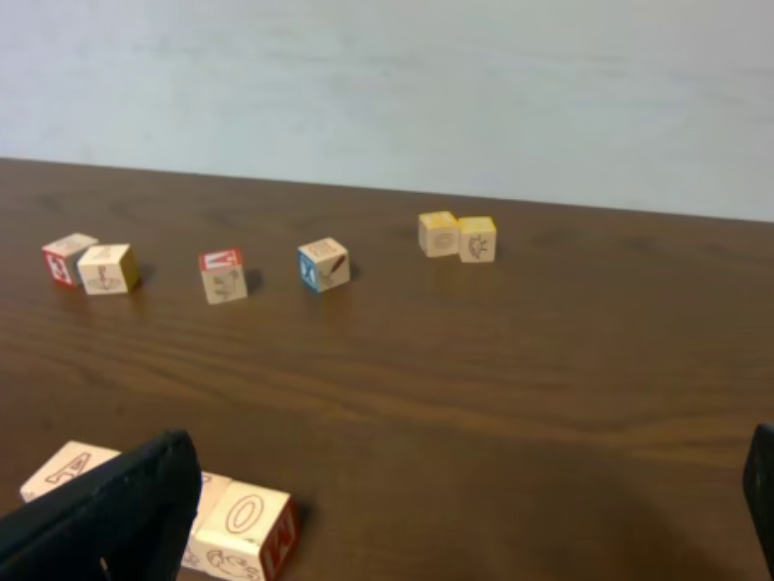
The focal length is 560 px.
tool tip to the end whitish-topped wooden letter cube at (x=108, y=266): 42.1 centimetres.
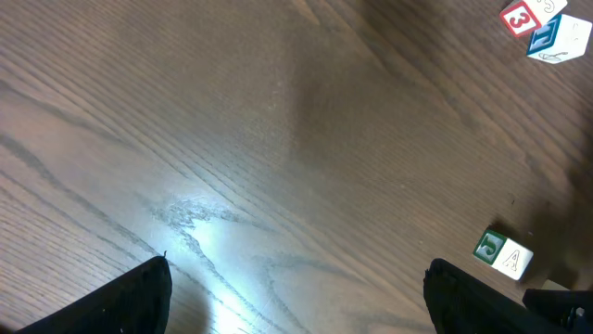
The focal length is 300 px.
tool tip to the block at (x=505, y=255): 26.0 centimetres.
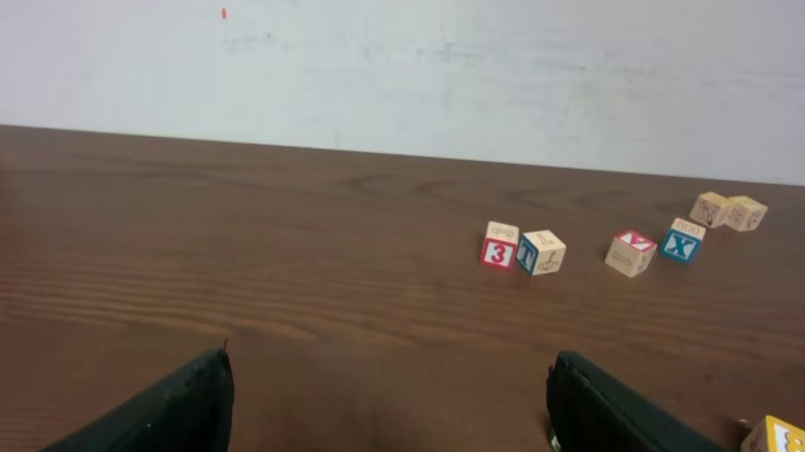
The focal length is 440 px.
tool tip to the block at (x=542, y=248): 32.1 centimetres.
